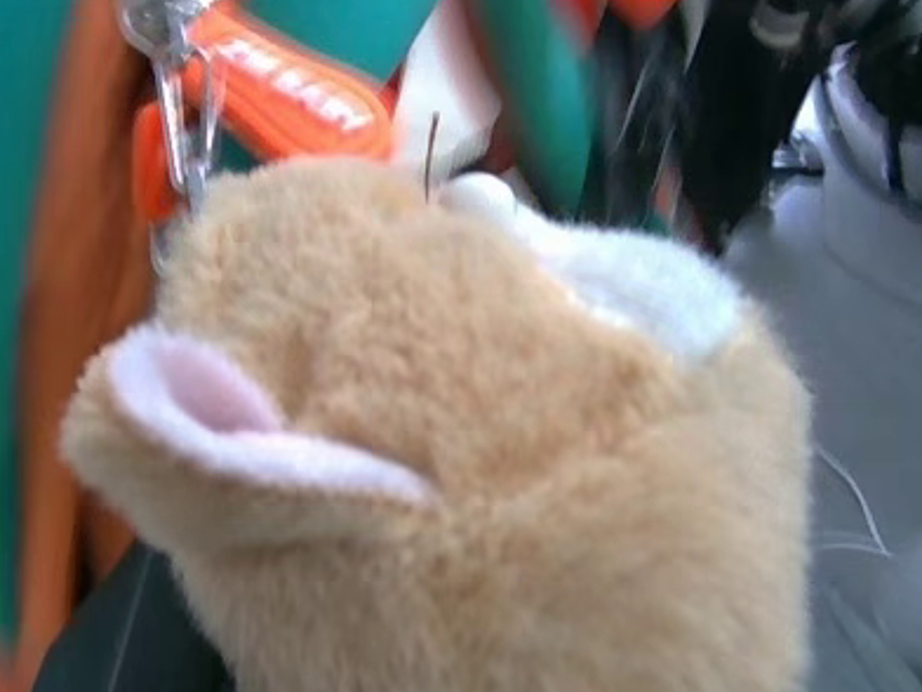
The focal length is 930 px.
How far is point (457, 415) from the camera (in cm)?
6.1
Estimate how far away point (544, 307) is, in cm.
6.5
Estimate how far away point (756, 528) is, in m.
0.060
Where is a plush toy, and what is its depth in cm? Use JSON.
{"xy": [462, 457], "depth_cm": 6.0}
